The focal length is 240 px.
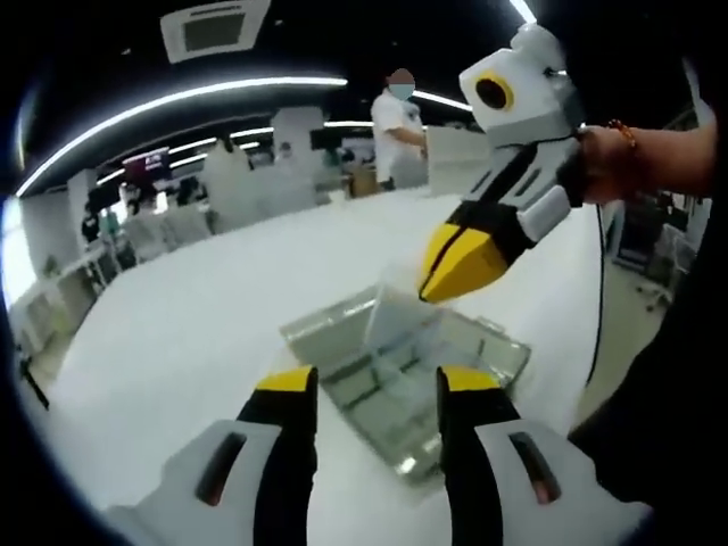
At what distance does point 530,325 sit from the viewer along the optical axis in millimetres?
275

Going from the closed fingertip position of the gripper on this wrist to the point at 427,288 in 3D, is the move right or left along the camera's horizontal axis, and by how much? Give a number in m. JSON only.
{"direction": "right", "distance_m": 0.032}

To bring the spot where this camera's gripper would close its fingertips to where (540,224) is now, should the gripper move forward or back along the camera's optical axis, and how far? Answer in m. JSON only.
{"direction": "back", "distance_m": 0.024}

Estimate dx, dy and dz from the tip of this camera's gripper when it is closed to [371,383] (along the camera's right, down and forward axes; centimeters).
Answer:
(0.0, 6.9, 9.8)

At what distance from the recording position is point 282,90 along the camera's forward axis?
3509 mm

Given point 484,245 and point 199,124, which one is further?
point 199,124

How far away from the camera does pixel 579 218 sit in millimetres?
741

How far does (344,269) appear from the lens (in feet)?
1.603

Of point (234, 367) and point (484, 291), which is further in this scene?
point (484, 291)

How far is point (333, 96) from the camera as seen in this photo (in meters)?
3.874

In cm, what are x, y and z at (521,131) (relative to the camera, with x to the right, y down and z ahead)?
(9.7, -8.8, 11.9)

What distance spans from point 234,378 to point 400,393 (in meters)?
0.199

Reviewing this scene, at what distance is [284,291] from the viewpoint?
1.391ft

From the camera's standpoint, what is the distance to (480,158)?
1.338 metres

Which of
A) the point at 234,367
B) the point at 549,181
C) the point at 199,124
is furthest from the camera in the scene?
the point at 199,124

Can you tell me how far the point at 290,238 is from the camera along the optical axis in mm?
722

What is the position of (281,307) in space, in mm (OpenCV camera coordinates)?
(-153, 71, 376)

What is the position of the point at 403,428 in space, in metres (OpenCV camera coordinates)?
(0.026, 0.147, 0.180)

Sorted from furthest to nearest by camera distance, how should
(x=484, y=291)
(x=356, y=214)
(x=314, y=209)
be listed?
(x=314, y=209)
(x=356, y=214)
(x=484, y=291)

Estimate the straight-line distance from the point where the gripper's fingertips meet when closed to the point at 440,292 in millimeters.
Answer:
52

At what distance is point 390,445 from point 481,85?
10.91 inches

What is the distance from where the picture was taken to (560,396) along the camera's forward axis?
0.167 metres

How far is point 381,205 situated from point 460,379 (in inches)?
39.84

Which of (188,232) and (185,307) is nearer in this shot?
(185,307)

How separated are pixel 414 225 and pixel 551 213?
2.079ft

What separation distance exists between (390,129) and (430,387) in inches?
56.21

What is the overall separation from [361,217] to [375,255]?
37.2cm
